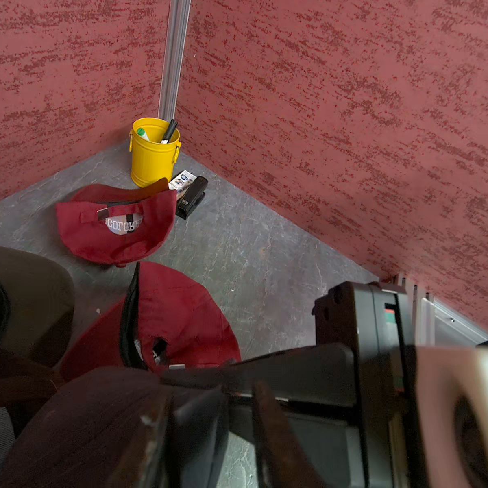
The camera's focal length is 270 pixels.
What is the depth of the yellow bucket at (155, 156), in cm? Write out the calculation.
Physical size ~ 9.9 cm
Edges: (131, 152), (179, 152)
Size in pixels = 179 - 131 = 48 px
Depth = focal length * physical size / size in pixels = 270 * 9.9 / 48 = 55.7 cm
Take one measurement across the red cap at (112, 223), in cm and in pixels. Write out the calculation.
Physical size ~ 18.0 cm
Edges: (58, 229), (174, 218)
Size in pixels = sqrt((174 - 58)**2 + (229 - 218)**2) = 117 px
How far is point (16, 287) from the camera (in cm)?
35.3
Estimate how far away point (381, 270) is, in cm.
69.6
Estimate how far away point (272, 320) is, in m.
0.504
